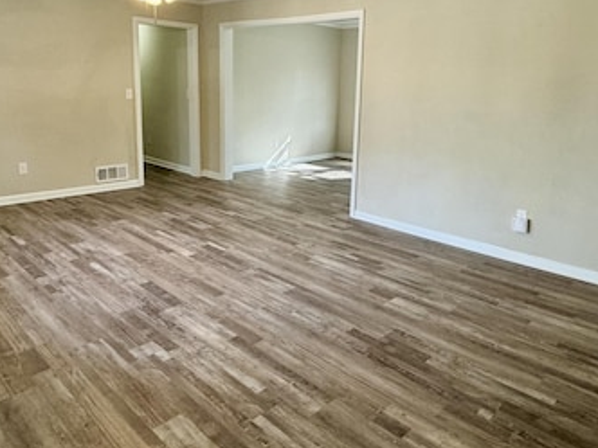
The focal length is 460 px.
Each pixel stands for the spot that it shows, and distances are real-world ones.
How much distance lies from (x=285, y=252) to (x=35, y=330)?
188 centimetres

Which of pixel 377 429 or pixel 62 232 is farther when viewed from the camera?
pixel 62 232

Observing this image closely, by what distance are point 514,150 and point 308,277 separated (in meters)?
1.96

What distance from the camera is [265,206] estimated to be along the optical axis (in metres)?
5.37

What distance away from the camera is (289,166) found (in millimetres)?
7784

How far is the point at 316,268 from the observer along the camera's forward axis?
3.65 m

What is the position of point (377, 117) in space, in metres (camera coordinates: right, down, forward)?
(0.80, -1.09, 4.51)

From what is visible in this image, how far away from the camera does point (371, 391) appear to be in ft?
7.48

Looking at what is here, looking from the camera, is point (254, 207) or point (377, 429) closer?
point (377, 429)

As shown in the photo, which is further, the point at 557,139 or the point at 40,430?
the point at 557,139

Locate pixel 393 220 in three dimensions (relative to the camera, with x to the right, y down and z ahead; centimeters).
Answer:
(97, -6, 464)

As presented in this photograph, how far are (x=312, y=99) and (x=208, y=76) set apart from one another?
2.37 meters

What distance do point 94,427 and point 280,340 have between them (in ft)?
3.23

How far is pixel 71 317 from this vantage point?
113 inches

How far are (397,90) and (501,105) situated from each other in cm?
102

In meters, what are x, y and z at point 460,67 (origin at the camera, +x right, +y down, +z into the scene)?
(1.41, -1.37, 3.81)

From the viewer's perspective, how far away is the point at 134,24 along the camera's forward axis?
547 cm

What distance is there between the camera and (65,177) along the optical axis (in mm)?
5447

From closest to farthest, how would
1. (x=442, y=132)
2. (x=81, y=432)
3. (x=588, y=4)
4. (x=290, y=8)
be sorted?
(x=81, y=432) → (x=588, y=4) → (x=442, y=132) → (x=290, y=8)

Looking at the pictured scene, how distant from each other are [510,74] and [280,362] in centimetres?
284

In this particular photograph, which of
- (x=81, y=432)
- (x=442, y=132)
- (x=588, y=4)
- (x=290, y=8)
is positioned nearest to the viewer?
(x=81, y=432)

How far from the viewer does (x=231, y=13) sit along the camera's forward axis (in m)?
5.69

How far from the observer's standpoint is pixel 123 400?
86.6 inches
